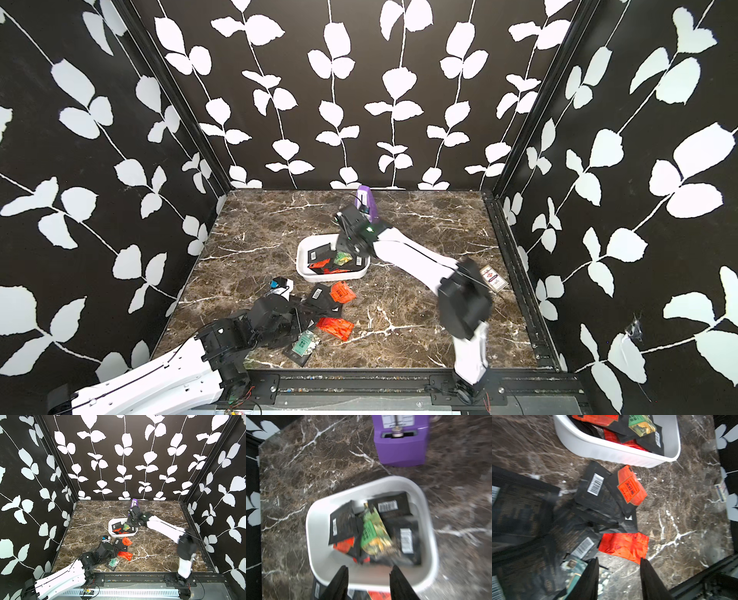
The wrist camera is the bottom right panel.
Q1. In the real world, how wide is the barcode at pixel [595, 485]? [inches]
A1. 0.7 in.

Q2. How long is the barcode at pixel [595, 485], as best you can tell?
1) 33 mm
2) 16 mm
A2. 1) 33 mm

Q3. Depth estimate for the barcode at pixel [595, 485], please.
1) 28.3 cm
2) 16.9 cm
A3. 2) 16.9 cm

